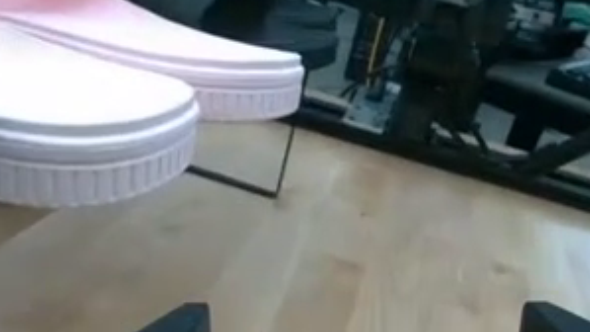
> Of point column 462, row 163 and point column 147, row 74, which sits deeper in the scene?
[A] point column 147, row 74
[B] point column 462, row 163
[B]
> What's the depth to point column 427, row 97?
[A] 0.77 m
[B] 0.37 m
[A]
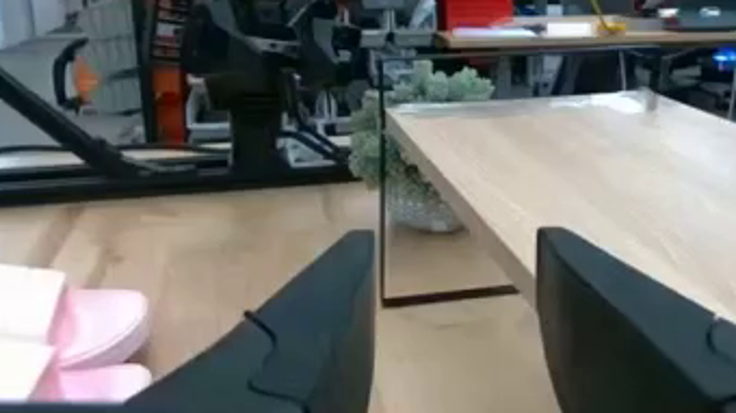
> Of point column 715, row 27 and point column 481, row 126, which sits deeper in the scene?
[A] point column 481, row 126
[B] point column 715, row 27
[B]
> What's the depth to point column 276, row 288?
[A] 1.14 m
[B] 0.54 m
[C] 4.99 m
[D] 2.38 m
[B]
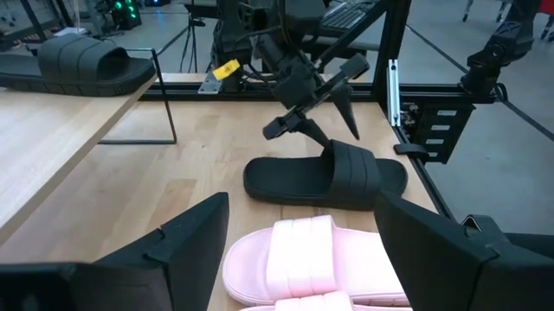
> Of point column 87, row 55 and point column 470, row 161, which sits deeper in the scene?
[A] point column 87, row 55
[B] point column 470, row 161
[B]
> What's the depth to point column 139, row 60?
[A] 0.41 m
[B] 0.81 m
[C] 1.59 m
[A]
